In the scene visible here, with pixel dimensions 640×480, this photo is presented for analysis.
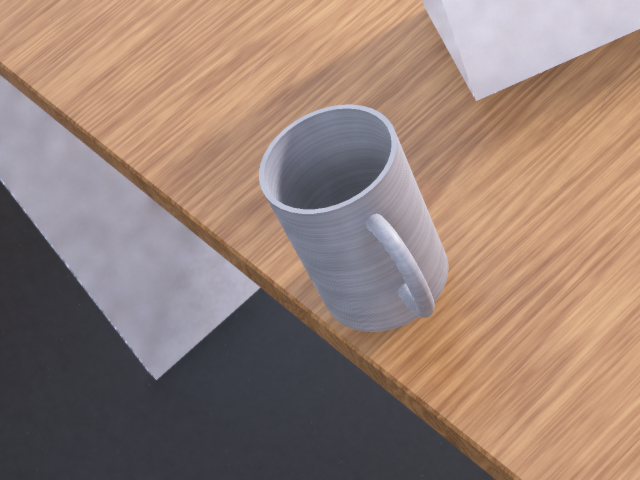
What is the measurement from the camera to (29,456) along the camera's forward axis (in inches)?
78.06

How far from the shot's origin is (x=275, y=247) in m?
0.801

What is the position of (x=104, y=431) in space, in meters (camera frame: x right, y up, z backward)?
(-0.333, -0.296, -1.964)

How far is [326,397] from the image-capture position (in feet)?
6.121

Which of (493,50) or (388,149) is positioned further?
(493,50)

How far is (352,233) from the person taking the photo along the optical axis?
0.667m

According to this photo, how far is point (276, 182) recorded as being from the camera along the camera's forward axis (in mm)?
704

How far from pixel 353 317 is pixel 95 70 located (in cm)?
36.7

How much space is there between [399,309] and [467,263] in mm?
54

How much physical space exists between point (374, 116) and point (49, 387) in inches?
58.34

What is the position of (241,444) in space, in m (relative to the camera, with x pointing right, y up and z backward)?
(-0.115, -0.300, -1.863)

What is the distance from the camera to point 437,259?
72.4 cm

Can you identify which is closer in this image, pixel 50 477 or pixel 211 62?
pixel 211 62

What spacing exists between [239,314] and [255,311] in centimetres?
2.7

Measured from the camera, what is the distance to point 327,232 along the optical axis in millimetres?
666

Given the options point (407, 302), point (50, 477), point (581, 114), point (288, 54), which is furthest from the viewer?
point (50, 477)

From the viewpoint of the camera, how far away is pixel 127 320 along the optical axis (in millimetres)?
1900
